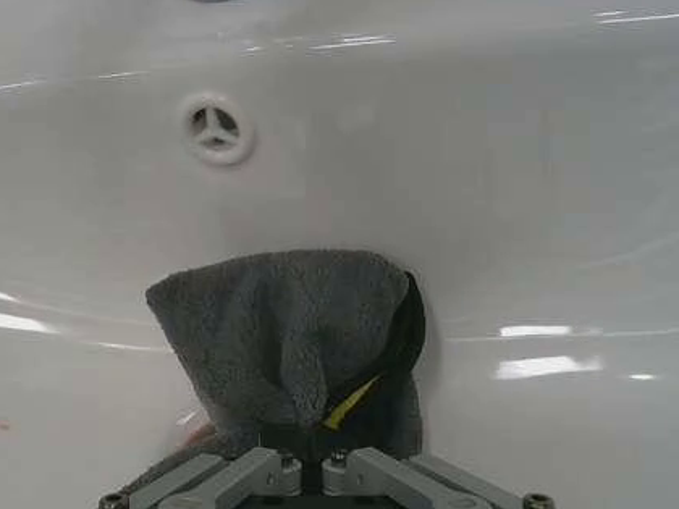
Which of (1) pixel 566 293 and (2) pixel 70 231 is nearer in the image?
(1) pixel 566 293

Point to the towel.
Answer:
(288, 348)

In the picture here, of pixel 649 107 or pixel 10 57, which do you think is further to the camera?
pixel 10 57

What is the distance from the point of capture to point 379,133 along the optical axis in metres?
0.21

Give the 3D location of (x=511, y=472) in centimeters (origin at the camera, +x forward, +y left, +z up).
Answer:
(22.4, -6.0, -7.7)

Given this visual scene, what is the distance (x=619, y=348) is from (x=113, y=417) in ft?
0.68

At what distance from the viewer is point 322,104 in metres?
0.21

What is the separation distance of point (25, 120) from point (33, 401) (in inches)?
5.03

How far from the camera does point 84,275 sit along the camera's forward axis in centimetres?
28.0

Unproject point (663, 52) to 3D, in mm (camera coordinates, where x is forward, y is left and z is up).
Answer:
(181, -86, 54)

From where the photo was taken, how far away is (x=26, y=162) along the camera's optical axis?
0.26 m

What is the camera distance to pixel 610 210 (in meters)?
0.21

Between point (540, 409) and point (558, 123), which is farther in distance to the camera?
point (540, 409)

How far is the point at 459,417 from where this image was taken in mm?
239

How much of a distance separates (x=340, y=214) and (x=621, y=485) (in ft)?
0.44

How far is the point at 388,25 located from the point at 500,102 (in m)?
0.04

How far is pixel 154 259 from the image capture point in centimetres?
27.0

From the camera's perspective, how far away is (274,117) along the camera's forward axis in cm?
22.0
